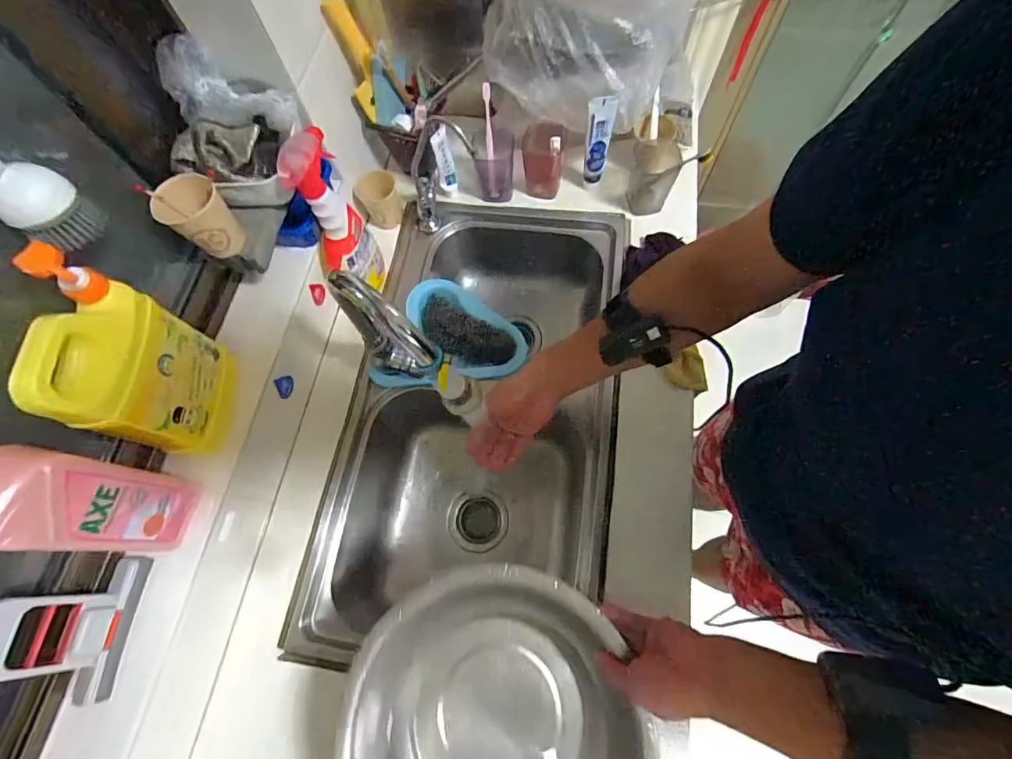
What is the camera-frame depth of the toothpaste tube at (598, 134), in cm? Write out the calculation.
Edges: (604, 96), (596, 183)
True size across the view: about 15.0 cm
Size in the image = sqrt((604 - 596)^2 + (183 - 96)^2) = 87 px
Focal length: about 440 px
Distance from the camera = focal length * true size / size in the image = 440 * 15.0 / 87 = 75.9 cm
